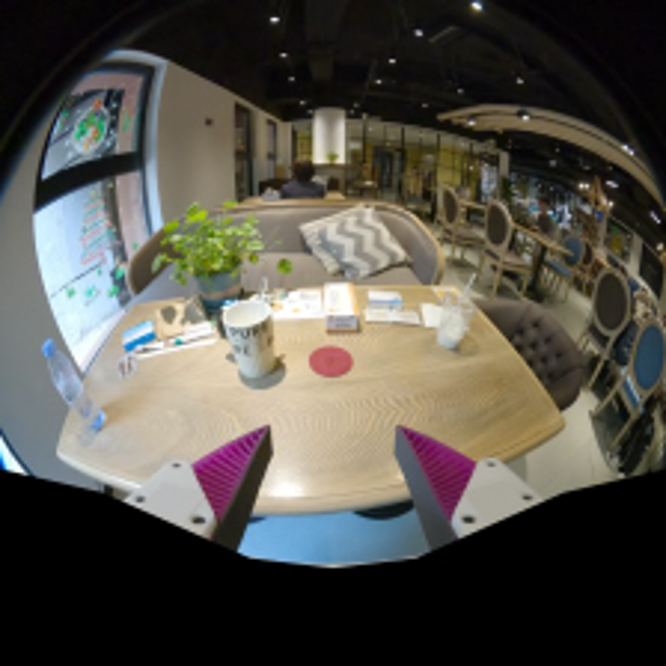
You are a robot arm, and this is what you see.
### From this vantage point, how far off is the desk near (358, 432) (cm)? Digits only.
40.1

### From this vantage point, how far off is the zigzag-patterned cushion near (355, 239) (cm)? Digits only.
138.0

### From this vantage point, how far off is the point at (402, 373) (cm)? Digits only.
51.3

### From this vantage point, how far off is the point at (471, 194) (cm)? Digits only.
535.7

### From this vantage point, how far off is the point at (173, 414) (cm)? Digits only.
39.9

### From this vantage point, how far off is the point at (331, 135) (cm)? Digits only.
404.6

